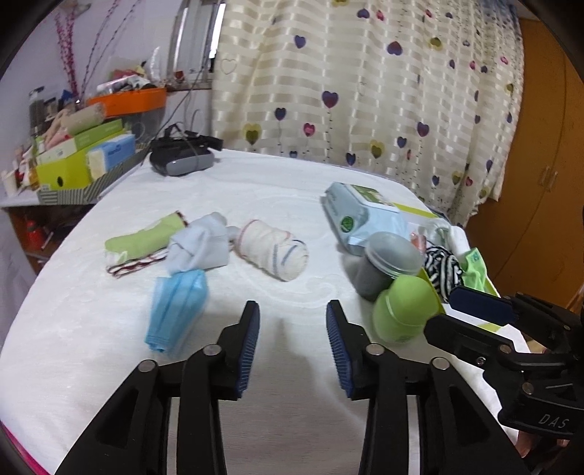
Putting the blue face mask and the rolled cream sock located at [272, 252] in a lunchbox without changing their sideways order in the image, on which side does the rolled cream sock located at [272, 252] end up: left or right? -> right
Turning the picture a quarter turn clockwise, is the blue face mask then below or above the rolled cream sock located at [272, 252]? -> above
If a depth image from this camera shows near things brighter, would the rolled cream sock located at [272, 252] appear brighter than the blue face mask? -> no
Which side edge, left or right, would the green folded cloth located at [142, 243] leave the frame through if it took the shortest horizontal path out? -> left
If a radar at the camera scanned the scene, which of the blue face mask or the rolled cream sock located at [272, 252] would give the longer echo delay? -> the rolled cream sock
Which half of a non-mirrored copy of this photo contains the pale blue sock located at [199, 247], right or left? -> left
